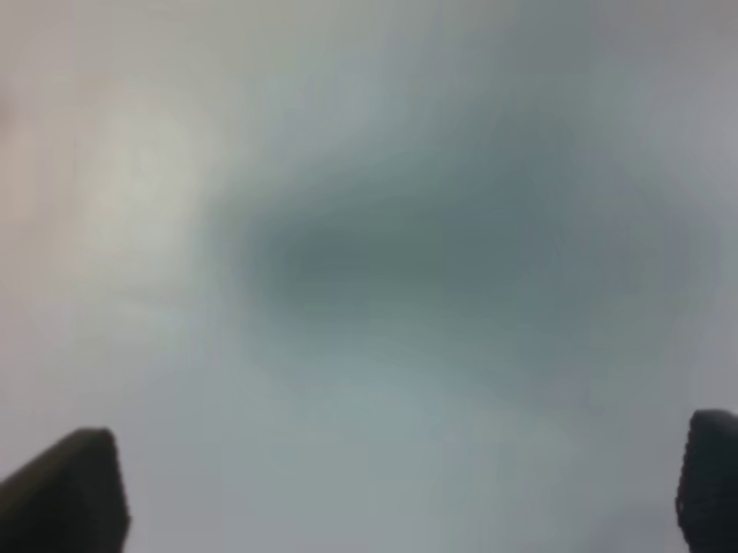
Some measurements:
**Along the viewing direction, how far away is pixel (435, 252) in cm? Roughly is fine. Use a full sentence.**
From the lens, pixel (435, 252) is about 23 centimeters away.

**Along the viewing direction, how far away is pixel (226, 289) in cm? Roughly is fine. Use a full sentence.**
From the lens, pixel (226, 289) is about 23 centimeters away.

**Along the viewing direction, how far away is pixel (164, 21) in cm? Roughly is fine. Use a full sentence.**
From the lens, pixel (164, 21) is about 21 centimeters away.

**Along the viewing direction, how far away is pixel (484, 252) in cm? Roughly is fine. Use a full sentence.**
From the lens, pixel (484, 252) is about 23 centimeters away.

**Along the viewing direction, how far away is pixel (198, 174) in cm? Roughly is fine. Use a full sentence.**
From the lens, pixel (198, 174) is about 22 centimeters away.

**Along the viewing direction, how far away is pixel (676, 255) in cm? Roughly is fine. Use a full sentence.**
From the lens, pixel (676, 255) is about 24 centimeters away.

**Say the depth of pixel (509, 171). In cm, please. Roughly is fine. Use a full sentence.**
From the lens, pixel (509, 171) is about 23 centimeters away.

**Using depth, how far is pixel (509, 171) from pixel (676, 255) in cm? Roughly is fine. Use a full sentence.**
distance from pixel (509, 171) to pixel (676, 255) is roughly 6 centimeters

